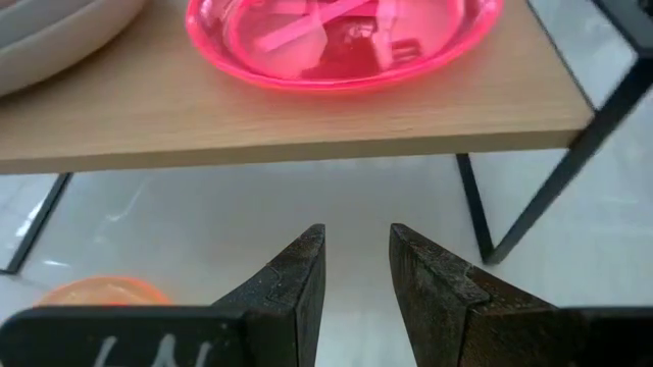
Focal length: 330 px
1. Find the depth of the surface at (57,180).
33.1 cm.
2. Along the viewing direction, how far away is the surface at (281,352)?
5.1 cm.
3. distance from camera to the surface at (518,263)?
24.4 cm.
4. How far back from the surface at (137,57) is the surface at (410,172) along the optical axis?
11.7 cm.
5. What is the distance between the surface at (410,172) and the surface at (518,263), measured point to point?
11.1 cm.
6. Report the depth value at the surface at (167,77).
16.7 cm.
